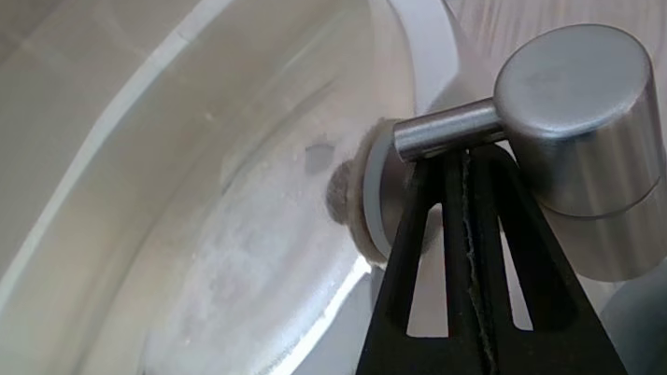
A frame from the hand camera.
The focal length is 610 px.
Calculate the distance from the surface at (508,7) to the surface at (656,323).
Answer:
about 349mm
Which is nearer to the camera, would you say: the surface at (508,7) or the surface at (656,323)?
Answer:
the surface at (656,323)
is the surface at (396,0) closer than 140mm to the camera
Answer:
no
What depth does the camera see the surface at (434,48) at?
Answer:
about 160mm
